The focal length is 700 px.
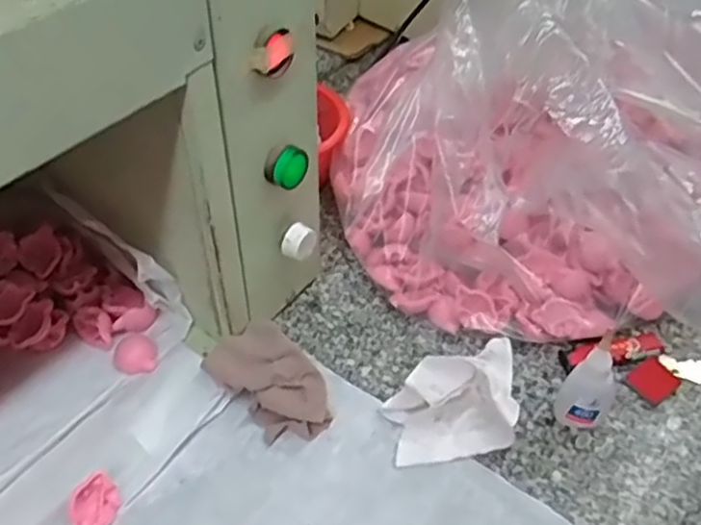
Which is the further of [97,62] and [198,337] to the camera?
[198,337]

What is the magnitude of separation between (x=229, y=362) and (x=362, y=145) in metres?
0.23

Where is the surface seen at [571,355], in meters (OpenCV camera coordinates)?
(0.162, 0.068, 0.512)

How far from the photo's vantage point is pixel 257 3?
0.38 m

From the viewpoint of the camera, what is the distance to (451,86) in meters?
0.50

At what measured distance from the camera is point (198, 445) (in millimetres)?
463

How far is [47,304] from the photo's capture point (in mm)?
488

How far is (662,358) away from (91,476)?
0.40 m

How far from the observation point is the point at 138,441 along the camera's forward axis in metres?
0.45

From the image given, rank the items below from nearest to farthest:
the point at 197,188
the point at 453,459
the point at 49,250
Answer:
the point at 197,188 < the point at 453,459 < the point at 49,250

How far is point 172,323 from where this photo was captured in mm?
510

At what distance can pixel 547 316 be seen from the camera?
0.52 meters

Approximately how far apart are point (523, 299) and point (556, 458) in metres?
0.12

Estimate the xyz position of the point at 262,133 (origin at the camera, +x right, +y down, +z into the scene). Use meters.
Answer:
(-0.054, -0.079, 0.426)

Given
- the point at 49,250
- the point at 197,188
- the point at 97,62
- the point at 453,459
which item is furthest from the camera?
the point at 49,250

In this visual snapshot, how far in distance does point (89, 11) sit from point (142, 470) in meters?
0.28

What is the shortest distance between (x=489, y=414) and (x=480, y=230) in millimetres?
129

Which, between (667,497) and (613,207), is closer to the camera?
(667,497)

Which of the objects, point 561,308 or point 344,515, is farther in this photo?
point 561,308

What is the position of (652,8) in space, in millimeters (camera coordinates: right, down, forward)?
(249, -210, 576)

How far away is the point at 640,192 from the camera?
46.2cm

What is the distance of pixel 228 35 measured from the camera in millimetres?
367

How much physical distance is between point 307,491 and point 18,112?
0.28 metres
